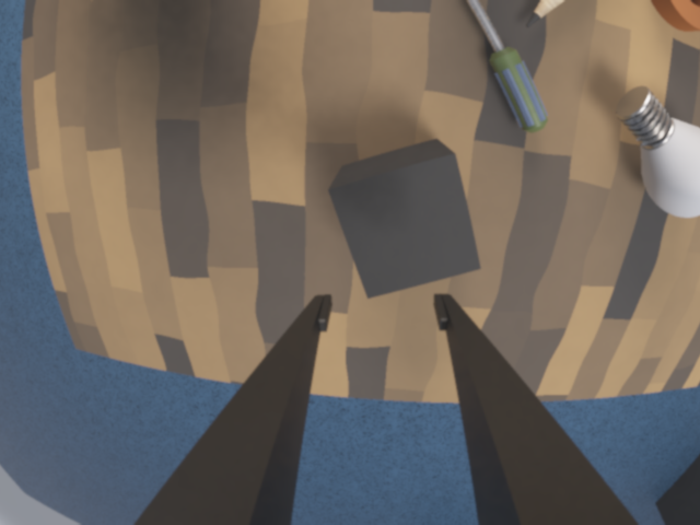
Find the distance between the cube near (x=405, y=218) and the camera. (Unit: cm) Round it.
About 16 cm.
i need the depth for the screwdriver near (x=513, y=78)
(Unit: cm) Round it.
About 16 cm.
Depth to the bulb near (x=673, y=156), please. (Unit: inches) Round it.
About 5 in.
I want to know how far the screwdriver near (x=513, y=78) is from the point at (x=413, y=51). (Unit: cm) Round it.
About 5 cm.
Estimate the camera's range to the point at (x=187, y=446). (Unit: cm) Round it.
About 168 cm.
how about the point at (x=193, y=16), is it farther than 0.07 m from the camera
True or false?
True.
